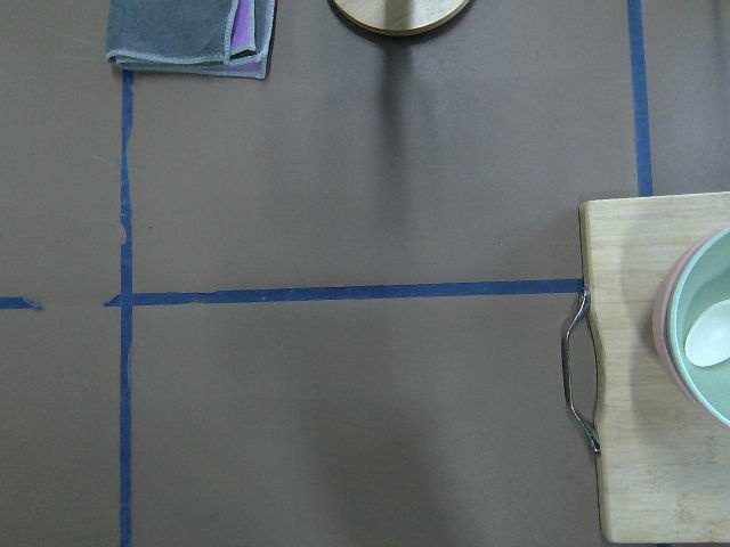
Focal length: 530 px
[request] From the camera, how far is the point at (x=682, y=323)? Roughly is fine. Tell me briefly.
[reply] Around 33 cm.
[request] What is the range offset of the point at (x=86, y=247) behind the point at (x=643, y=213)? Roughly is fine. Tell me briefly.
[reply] by 6 cm
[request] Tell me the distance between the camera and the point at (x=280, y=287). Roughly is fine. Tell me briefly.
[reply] 41 cm, roughly.
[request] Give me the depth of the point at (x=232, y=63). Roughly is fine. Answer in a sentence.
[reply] The depth is 42 cm.
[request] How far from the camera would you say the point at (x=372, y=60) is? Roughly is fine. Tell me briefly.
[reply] Maybe 41 cm.
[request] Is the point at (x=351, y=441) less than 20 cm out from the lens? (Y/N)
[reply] N
